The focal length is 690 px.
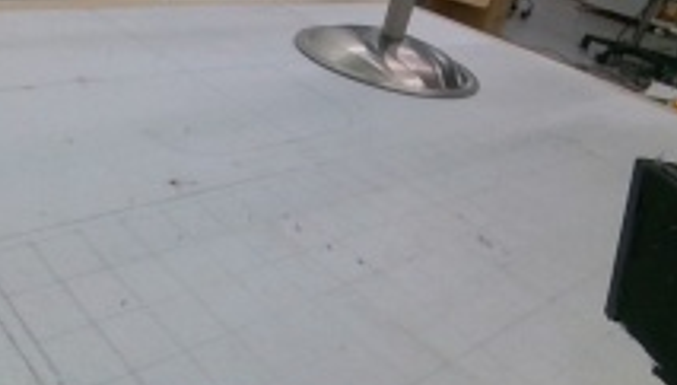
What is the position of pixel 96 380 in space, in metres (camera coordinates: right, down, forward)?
(-0.071, 0.055, 0.197)

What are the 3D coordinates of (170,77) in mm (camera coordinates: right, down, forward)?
(-106, -72, 422)

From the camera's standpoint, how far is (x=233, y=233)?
11.33 inches

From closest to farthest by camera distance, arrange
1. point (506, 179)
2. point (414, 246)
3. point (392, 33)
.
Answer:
point (414, 246)
point (506, 179)
point (392, 33)

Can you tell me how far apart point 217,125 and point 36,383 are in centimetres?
21.0

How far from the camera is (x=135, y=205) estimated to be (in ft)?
0.929

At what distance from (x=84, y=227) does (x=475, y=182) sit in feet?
0.738

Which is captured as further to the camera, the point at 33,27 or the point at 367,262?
the point at 33,27

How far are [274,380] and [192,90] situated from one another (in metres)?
0.238

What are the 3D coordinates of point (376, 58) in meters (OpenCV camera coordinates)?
(0.028, -0.106, 0.552)

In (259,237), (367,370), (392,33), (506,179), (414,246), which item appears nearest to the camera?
(367,370)

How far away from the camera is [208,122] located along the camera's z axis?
376mm

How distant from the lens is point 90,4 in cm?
51.5

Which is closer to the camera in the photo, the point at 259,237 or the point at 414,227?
the point at 259,237

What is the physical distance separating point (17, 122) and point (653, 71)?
12.579 ft

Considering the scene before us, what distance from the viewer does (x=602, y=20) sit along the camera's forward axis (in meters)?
4.340

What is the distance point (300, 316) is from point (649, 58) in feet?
12.660

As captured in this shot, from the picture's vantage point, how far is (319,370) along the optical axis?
0.760 feet

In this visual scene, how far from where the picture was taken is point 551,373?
0.880ft

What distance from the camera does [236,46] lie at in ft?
1.684

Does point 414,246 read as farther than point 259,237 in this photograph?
Yes

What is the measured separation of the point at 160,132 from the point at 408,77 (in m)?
0.237

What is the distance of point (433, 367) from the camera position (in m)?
0.251
